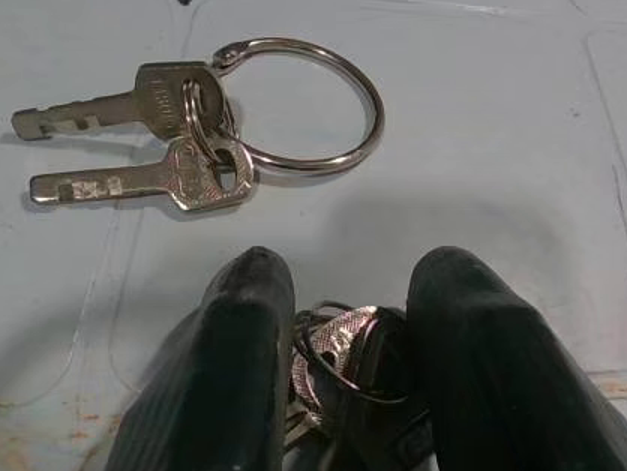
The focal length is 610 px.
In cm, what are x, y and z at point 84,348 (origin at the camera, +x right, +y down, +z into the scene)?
(-3.8, 1.9, 10.2)

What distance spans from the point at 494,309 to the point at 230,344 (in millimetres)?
32

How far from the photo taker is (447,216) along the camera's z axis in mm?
126

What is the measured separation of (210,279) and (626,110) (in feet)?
0.364

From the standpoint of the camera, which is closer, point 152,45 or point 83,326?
point 83,326

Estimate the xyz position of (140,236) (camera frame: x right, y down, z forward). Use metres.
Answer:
(-0.033, 0.000, 0.114)

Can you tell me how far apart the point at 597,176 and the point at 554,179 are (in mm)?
10

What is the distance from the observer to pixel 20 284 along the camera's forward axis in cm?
10.6

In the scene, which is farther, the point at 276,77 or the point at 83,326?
the point at 276,77

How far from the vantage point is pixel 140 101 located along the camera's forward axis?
0.117 m

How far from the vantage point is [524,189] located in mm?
134

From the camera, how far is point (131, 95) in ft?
0.385

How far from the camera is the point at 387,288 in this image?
0.111m

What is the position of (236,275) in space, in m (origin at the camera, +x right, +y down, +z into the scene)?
(-0.013, 0.007, 0.103)

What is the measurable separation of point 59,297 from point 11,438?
0.96 inches

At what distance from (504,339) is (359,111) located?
0.265 feet

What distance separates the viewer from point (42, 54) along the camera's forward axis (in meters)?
0.134

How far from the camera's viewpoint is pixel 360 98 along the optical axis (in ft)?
0.462

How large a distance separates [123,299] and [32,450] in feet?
0.092

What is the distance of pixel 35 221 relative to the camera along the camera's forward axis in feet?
0.372

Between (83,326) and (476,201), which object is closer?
(83,326)
